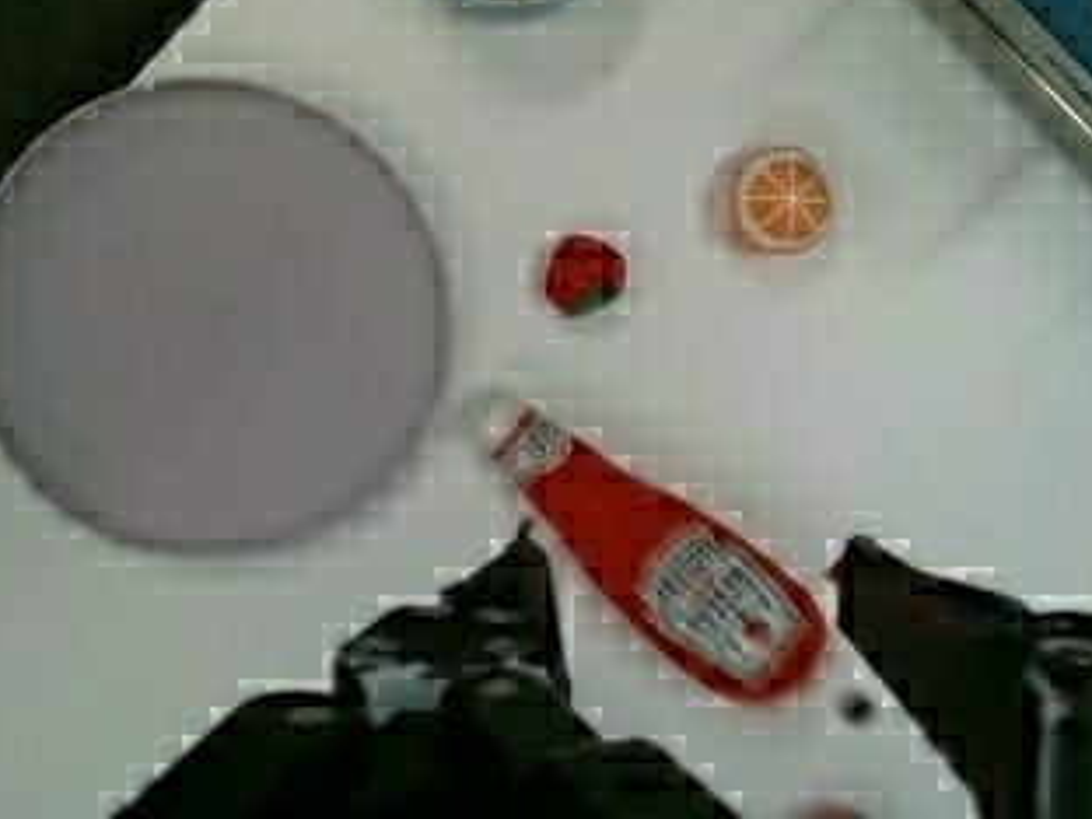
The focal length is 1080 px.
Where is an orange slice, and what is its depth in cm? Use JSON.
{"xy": [782, 197], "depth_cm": 58.1}
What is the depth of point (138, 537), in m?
0.57
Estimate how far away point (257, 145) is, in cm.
56.8
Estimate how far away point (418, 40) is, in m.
0.58
